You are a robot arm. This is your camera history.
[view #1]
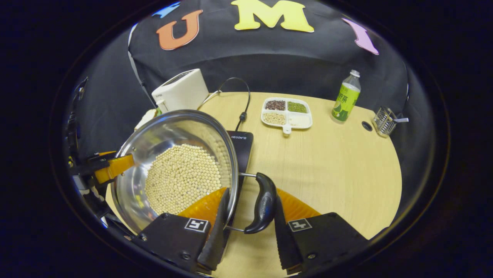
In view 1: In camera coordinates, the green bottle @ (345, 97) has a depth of 25.7 cm.
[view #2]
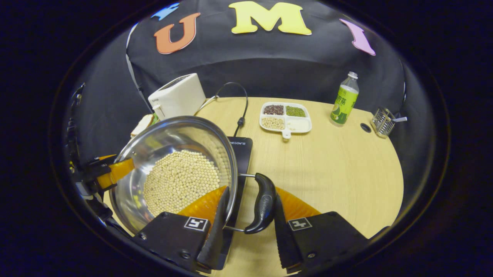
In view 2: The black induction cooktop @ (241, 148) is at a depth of 25.2 cm.
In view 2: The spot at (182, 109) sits 35.5 cm from the camera.
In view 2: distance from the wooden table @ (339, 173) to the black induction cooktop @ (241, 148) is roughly 25.0 cm
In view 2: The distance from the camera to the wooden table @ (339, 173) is 23.4 cm.
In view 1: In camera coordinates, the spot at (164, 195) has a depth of 17.6 cm.
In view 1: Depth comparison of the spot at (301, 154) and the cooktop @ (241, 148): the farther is the spot at (301, 154).
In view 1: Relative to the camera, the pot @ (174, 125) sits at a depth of 22.4 cm.
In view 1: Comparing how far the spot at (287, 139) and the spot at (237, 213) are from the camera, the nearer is the spot at (237, 213).
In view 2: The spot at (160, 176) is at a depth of 20.7 cm.
